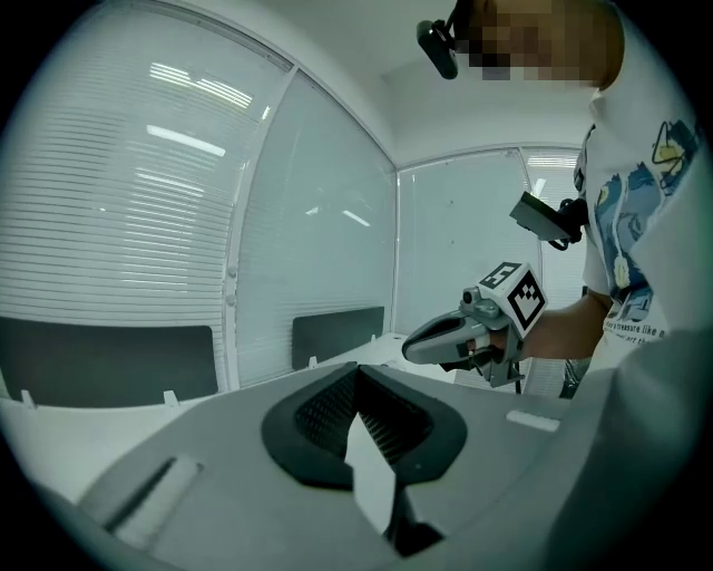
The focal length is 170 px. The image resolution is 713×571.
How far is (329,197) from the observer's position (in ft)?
1.558

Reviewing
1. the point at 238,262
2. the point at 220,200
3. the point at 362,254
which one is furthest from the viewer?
the point at 362,254

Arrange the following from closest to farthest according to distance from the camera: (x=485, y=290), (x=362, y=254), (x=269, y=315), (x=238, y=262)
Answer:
(x=485, y=290) < (x=238, y=262) < (x=269, y=315) < (x=362, y=254)

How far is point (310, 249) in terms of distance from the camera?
0.476m

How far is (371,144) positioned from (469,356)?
731 millimetres

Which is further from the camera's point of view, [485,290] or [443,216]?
[443,216]

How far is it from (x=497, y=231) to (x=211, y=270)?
1068 mm

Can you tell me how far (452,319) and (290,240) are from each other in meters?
0.401

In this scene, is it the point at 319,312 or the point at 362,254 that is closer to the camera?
the point at 319,312

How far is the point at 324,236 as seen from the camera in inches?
20.02

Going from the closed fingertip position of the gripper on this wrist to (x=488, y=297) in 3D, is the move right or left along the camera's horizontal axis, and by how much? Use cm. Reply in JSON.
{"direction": "right", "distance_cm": 15.8}

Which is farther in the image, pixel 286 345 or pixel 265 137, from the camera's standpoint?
pixel 286 345

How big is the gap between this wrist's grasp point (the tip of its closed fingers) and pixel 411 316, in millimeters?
819

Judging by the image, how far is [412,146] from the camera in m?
0.767

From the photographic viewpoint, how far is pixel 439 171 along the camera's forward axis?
2.547 ft

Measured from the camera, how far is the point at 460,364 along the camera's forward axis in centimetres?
19.8

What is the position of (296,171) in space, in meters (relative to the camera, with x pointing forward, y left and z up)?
(0.362, 0.148, 0.280)

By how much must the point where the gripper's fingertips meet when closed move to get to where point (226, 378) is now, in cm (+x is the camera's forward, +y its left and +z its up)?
(16.2, 27.9, -14.6)

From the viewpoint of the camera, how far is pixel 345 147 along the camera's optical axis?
452mm

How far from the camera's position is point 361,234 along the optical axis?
656mm

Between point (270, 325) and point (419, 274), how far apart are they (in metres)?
0.728

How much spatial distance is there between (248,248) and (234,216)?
7.4 centimetres

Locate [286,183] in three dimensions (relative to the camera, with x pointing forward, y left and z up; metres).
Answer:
(0.353, 0.167, 0.240)

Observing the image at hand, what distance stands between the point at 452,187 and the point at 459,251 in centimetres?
34.6

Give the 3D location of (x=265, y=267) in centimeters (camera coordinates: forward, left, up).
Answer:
(37.9, 22.0, 3.9)

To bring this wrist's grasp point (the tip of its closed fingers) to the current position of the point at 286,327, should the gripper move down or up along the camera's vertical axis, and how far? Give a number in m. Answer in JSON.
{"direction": "down", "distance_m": 0.075}

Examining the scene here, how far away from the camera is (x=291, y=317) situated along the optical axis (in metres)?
0.470
